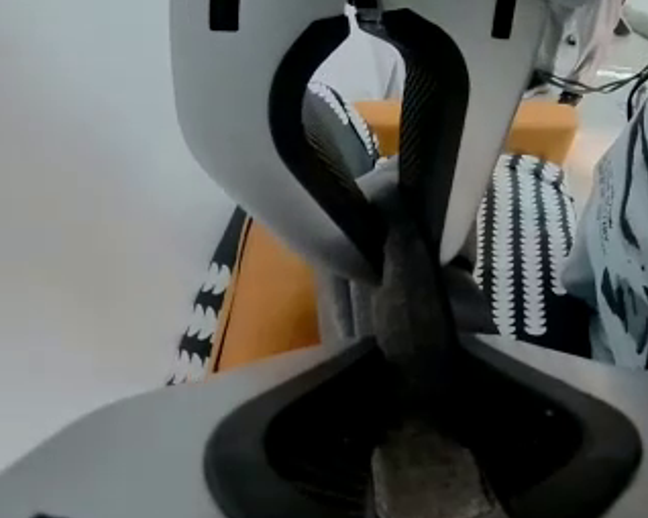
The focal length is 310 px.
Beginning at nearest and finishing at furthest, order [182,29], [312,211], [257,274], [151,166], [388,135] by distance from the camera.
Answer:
[182,29]
[312,211]
[151,166]
[257,274]
[388,135]

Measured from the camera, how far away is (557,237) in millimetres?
537

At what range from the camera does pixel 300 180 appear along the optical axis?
9.7cm

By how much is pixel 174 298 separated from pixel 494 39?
46.4 centimetres

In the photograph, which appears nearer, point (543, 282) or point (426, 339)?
point (426, 339)

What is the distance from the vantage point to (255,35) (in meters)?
0.067

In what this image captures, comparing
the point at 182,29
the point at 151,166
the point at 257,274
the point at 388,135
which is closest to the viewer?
the point at 182,29

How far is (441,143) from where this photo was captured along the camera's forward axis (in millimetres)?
93

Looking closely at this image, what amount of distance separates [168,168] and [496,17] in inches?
16.46

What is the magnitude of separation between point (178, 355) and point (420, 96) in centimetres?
46.0

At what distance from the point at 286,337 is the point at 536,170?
2.228 feet

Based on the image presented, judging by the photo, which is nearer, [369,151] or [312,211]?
[312,211]

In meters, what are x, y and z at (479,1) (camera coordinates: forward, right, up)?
(0.058, 0.039, 0.071)

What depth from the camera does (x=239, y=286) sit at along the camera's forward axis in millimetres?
482

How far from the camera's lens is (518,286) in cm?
52.8

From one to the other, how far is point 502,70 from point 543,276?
591mm

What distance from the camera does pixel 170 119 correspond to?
0.375m

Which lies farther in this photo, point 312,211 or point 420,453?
point 312,211

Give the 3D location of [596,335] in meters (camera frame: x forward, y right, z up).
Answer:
(0.426, 0.473, -0.171)

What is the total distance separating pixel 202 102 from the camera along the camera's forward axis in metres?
0.079

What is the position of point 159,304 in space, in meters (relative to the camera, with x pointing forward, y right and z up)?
(0.411, -0.213, -0.064)

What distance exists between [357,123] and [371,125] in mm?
42

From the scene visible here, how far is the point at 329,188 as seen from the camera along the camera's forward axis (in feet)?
0.335
